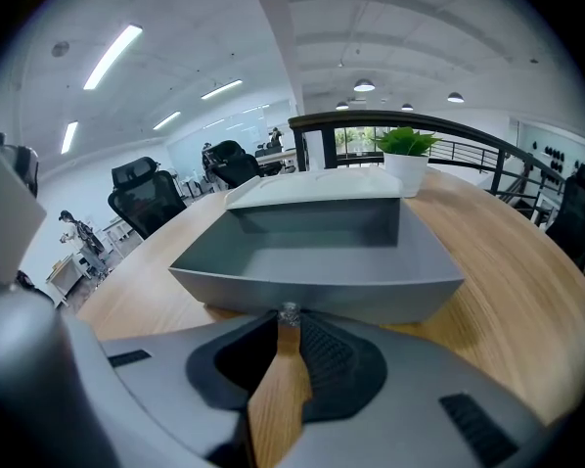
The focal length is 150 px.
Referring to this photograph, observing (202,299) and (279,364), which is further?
(202,299)

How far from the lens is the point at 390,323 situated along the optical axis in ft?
0.370

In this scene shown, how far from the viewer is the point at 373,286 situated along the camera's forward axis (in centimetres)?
9.5

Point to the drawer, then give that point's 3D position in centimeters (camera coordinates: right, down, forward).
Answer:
(315,262), at (2.7, 3.4, 17.1)

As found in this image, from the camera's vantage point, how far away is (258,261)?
0.183m

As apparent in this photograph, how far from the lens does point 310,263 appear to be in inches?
6.73

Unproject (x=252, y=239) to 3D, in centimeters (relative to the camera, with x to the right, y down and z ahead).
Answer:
(-6.3, 0.9, 22.9)

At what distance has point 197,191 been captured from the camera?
15.301ft

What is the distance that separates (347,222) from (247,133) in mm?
5307

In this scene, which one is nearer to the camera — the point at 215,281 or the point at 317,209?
the point at 215,281

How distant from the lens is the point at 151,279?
19.8 cm

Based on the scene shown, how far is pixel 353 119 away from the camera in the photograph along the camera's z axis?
1.869 feet

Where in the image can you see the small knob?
[289, 313]

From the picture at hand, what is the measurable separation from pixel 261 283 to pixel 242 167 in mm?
1182

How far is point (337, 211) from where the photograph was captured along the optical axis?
0.198m

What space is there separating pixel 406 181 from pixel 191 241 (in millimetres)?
508

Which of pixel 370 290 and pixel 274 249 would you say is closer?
pixel 370 290

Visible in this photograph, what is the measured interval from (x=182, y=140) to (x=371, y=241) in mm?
6412

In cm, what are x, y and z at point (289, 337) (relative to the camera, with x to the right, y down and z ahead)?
(-0.2, 9.0, 11.2)
